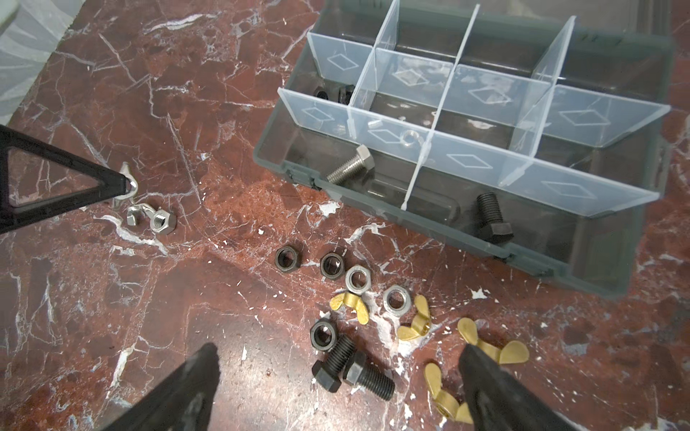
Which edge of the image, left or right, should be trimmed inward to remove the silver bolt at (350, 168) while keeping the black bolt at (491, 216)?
Left.
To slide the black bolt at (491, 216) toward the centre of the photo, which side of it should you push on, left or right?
Right.
